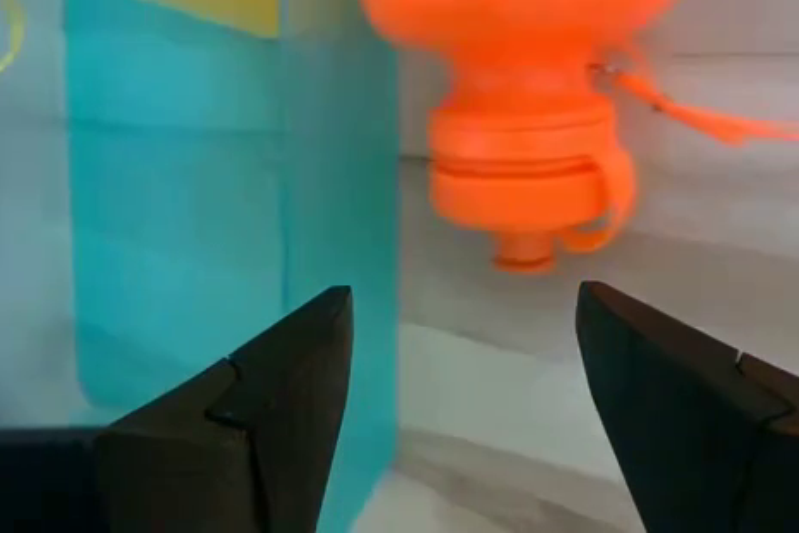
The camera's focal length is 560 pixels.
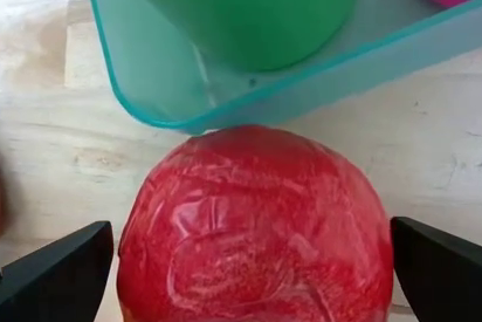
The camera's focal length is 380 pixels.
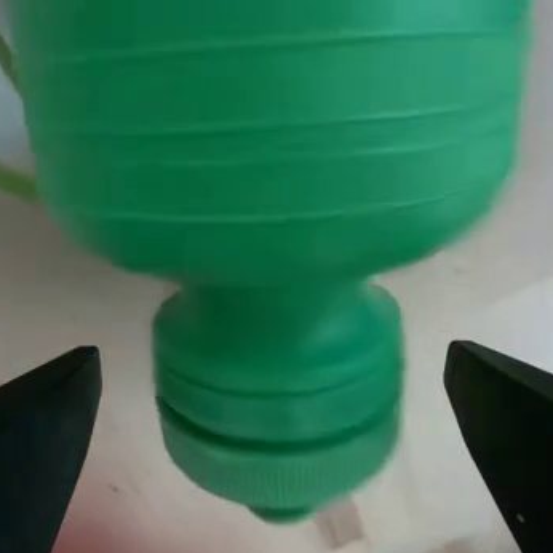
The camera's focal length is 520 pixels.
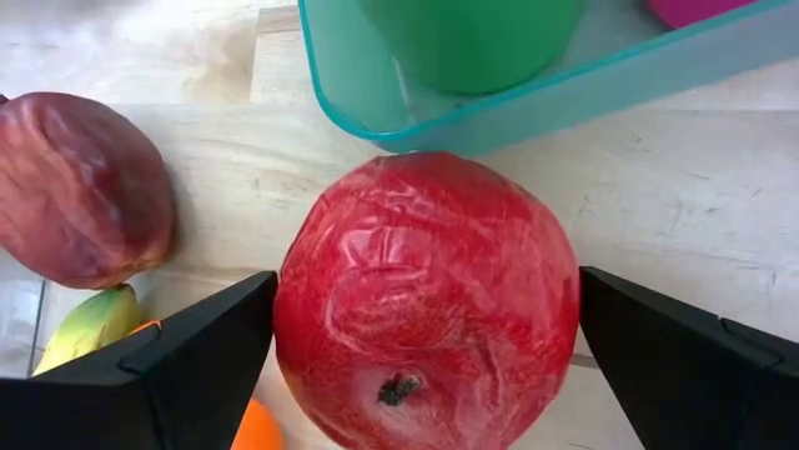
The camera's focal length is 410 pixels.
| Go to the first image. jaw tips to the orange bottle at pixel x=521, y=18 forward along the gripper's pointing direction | 2.7cm. |
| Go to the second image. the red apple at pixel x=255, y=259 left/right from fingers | Left: 0.4cm. |
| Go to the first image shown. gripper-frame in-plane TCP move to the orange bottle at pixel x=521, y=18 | Right: 1.0cm, up: 5.5cm. |
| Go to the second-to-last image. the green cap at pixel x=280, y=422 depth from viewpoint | 8.2cm. |
